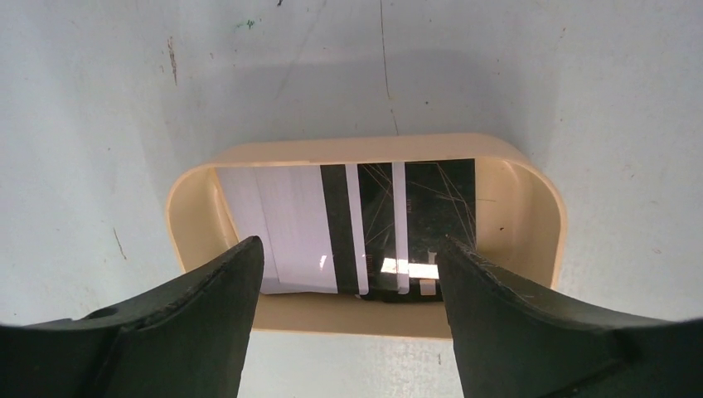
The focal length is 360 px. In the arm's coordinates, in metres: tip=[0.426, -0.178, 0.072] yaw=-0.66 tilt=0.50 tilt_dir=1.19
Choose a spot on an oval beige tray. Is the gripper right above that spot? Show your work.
Oval beige tray: at (521, 211)
Going straight down, the gripper lands at: (360, 209)
Error right in the image ≈ 0.084 m
Error up in the image ≈ -0.006 m
Image right, in the arm's axes = (cos(yaw), sin(yaw)) = (cos(-0.66), sin(-0.66)) = (0.790, -0.613)
Image up, in the arm's axes = (-sin(yaw), cos(yaw)) = (0.613, 0.790)
Move = error right × image right + error up × image up = 0.084 × (0.790, -0.613) + (-0.006) × (0.613, 0.790) = (0.063, -0.056) m
Target = tip + move = (0.426, -0.178) + (0.063, -0.056) = (0.489, -0.234) m
Length of the move = √(0.063² + (-0.056)²) = 0.084 m
Lined up (within 0.02 m)? 0.084 ≥ 0.02, so no
